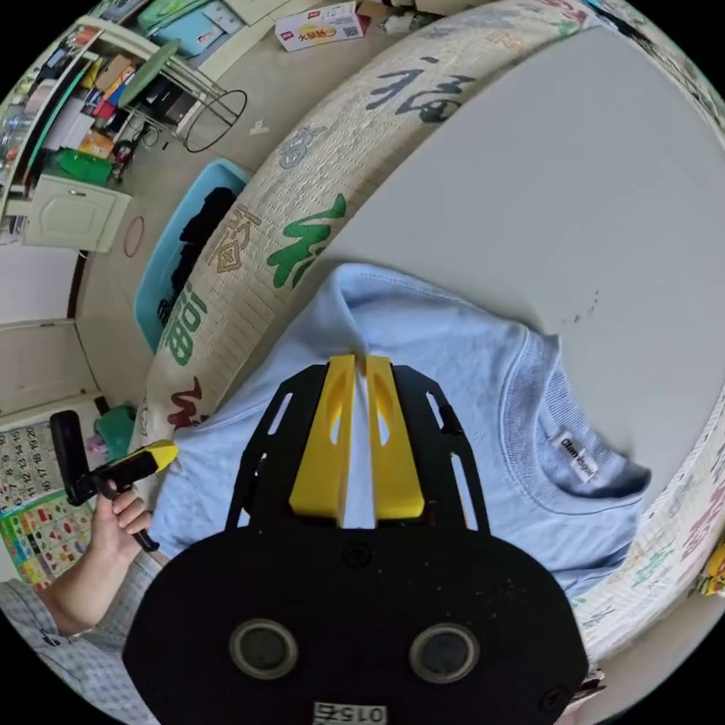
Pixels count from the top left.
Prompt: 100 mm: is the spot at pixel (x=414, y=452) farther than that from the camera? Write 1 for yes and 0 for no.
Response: 0

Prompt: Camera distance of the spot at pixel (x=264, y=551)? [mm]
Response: 44 mm

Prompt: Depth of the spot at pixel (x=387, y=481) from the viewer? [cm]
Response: 6.5 cm

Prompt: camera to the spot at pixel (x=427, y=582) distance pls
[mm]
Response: 38 mm

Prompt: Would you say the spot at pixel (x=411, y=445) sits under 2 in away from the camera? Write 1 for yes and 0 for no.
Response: 0

